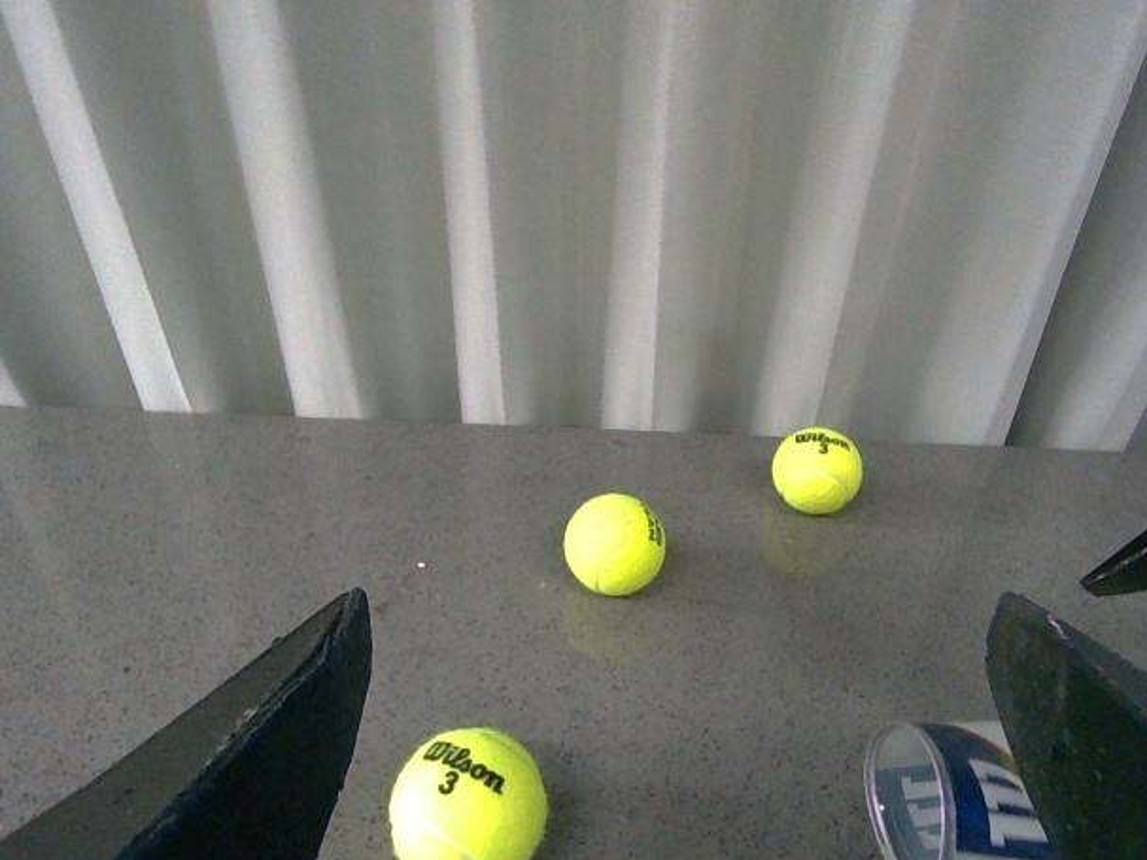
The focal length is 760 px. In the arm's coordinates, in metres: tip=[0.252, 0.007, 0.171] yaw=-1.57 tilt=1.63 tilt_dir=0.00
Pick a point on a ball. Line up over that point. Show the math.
Ball: pixel (467, 798)
Going straight down, the gripper lands: below the picture
Gap right in the picture ≈ -0.059 m
Gap up in the picture ≈ 0.132 m
Picture right, in the arm's axes = (cos(yaw), sin(yaw)) = (cos(-1.57), sin(-1.57)) = (0.001, -1.000)
Picture up, in the arm's axes = (-sin(yaw), cos(yaw)) = (1.000, 0.001)
Move = gap right × picture right + gap up × picture up = -0.059 × (0.001, -1.000) + 0.132 × (1.000, 0.001) = (0.132, 0.059) m
Target = tip + move = (0.252, 0.007) + (0.132, 0.059) = (0.384, 0.066) m
Distance to move = √(0.132² + 0.059²) = 0.145 m
Lined up before moving (within 0.02 m)? 0.145 ≥ 0.02, so no
